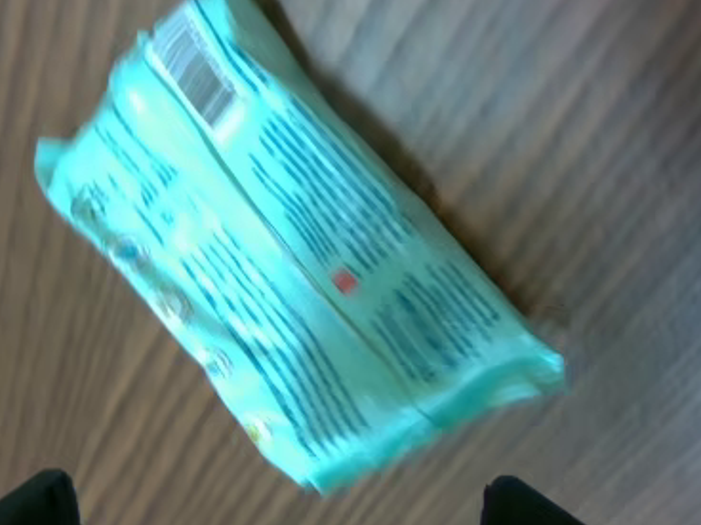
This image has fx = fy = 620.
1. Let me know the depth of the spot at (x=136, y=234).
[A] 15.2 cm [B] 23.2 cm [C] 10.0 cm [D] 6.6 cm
[A] 15.2 cm
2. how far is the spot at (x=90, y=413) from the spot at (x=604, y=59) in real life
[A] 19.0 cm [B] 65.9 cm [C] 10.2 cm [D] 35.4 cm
[A] 19.0 cm
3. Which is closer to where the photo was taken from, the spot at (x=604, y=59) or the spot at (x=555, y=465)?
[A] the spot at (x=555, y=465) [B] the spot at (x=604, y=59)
[B] the spot at (x=604, y=59)
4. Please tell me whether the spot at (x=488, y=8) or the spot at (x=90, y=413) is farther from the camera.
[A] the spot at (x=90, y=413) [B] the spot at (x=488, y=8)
[A] the spot at (x=90, y=413)
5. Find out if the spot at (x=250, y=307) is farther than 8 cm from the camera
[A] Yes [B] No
[A] Yes
